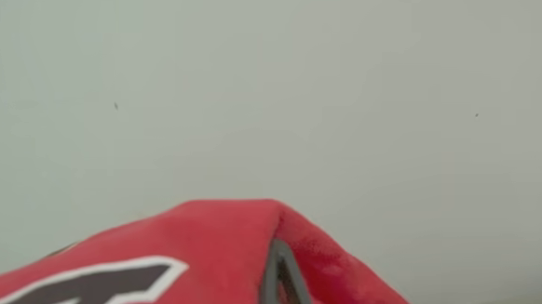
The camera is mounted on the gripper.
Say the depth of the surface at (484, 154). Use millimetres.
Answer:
734
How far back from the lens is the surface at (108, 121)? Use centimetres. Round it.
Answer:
61
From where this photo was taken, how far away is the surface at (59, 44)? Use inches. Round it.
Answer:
23
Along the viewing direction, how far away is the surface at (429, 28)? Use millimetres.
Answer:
683
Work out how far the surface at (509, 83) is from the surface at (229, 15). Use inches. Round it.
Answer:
17
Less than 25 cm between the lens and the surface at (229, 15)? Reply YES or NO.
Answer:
NO
